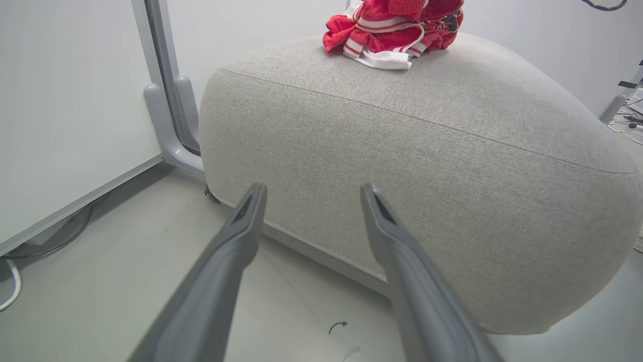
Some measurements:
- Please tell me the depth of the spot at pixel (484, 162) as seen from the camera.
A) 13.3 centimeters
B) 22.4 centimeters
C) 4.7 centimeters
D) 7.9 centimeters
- B) 22.4 centimeters
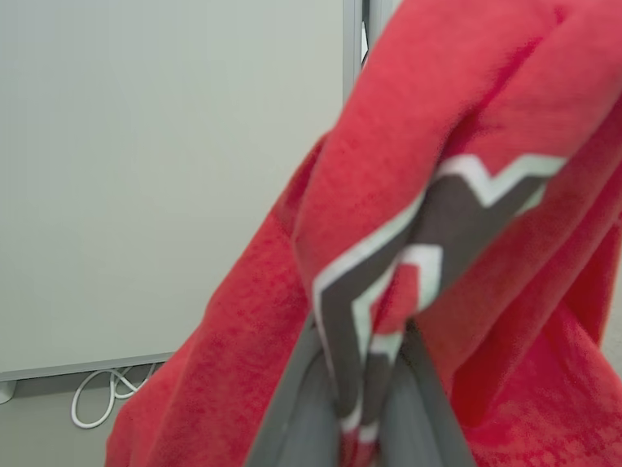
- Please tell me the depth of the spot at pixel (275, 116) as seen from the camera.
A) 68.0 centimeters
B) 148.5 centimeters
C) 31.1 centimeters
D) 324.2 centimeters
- A) 68.0 centimeters
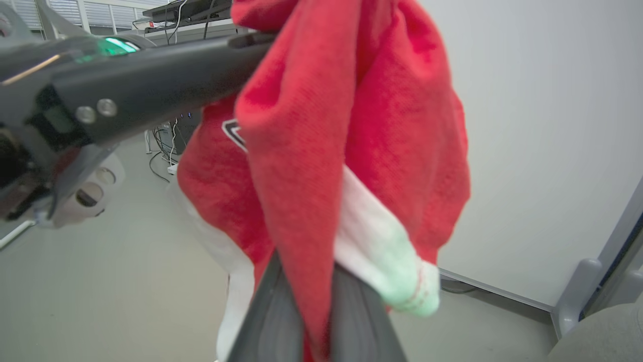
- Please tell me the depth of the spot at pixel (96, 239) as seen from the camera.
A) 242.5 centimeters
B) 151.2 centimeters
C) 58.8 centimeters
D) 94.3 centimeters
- D) 94.3 centimeters
